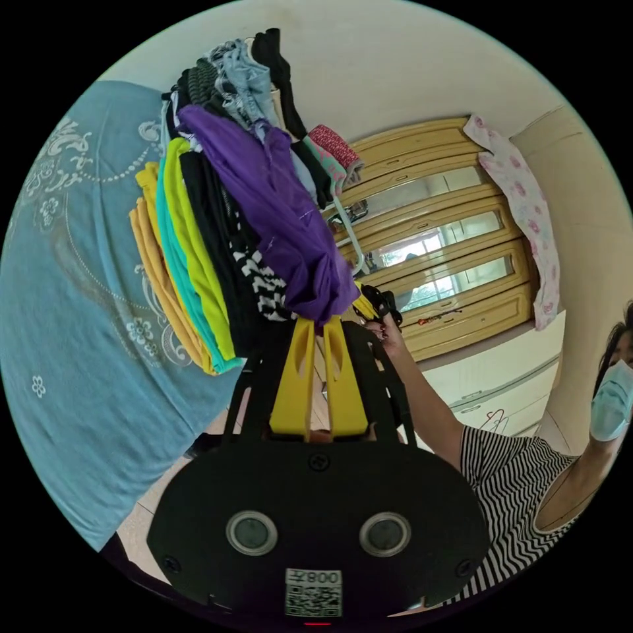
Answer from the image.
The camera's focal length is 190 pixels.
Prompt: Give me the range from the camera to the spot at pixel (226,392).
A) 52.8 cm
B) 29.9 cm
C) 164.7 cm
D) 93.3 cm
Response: B)

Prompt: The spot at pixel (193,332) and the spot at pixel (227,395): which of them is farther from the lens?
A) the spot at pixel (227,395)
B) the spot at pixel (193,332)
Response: A)

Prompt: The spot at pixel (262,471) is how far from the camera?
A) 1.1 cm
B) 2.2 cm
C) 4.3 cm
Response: C)

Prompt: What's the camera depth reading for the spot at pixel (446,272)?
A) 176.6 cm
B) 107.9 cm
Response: B)

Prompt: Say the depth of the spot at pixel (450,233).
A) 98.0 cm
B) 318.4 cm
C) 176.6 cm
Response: A)

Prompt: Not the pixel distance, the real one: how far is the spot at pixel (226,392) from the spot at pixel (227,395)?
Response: 0.8 cm.

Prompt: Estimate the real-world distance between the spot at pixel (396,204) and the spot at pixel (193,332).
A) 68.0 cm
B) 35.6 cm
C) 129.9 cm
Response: C)

